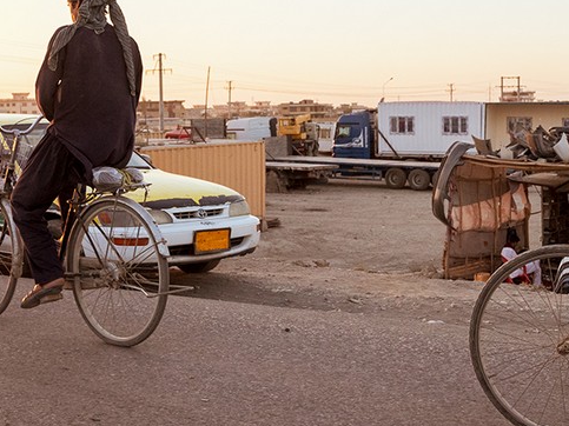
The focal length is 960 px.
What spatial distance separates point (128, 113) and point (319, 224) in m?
17.5

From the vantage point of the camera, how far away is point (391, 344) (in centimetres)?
513

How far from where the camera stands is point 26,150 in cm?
937

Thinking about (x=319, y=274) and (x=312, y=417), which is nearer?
(x=312, y=417)

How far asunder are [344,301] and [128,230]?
3.44 meters

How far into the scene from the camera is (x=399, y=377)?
446 cm

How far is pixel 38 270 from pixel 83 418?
159cm

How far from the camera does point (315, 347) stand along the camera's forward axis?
5.11 m

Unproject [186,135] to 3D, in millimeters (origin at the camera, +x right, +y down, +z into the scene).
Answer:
(-5511, -4446, 55852)

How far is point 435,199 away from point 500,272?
41.5 inches

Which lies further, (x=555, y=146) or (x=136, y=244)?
(x=555, y=146)

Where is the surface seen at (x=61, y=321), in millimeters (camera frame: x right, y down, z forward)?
(-1311, 644, 5962)

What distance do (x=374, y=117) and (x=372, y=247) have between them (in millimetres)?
20667

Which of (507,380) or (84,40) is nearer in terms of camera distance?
(507,380)

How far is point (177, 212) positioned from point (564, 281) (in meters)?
6.40

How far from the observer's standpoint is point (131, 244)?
5.12 metres

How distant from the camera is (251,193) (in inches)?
734

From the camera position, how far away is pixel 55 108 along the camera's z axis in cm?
538

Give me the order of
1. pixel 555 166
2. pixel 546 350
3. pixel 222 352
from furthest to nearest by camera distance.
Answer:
pixel 555 166
pixel 222 352
pixel 546 350

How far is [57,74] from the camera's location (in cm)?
531

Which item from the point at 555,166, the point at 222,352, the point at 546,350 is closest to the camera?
the point at 546,350

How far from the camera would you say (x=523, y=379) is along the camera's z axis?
11.8ft

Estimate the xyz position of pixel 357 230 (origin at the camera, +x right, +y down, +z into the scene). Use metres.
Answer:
(1.64, 0.38, 21.39)
